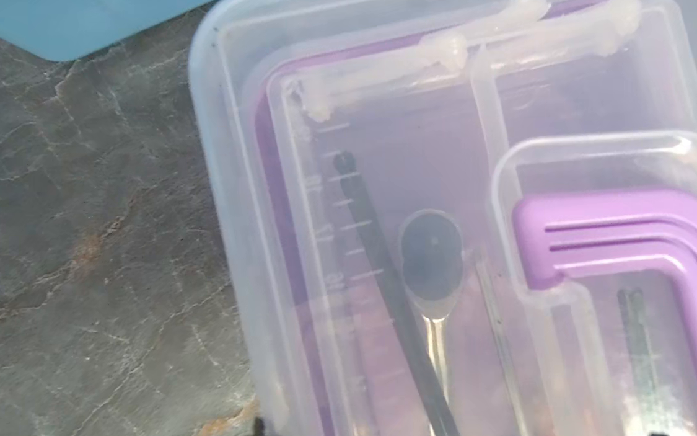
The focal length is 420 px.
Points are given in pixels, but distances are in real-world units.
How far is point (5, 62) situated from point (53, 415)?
162 millimetres

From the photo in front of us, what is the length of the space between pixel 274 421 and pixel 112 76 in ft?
0.662

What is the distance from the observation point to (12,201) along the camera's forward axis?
244 millimetres

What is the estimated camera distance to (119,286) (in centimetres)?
23.3

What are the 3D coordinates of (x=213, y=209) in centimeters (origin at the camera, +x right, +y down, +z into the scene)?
(-6.3, -0.3, 23.0)

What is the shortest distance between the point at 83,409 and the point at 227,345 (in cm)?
6.9

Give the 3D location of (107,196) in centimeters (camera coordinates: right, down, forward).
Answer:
(-11.3, -0.9, 23.8)

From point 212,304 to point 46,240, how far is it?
8.2 centimetres

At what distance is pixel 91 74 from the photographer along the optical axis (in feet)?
0.803

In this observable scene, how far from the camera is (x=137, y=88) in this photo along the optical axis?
0.791ft

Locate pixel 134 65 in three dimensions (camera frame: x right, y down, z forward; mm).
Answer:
(-103, -72, 243)

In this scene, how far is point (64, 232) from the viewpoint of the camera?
0.784 feet

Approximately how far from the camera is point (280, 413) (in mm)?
107

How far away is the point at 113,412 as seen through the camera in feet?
0.748

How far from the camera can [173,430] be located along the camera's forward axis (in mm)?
223

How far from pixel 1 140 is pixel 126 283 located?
88 mm

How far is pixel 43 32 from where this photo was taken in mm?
224
